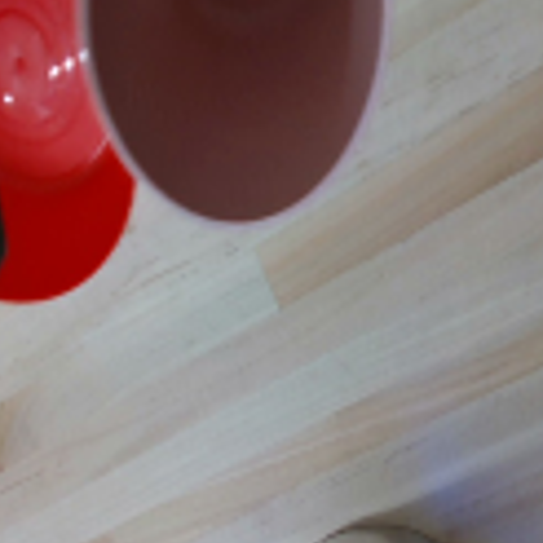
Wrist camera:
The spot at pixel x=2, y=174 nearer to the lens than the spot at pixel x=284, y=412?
yes
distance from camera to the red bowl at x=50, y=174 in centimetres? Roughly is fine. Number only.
26
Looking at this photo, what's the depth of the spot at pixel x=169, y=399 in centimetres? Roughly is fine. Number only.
33
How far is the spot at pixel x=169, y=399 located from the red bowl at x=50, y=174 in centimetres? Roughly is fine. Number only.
12
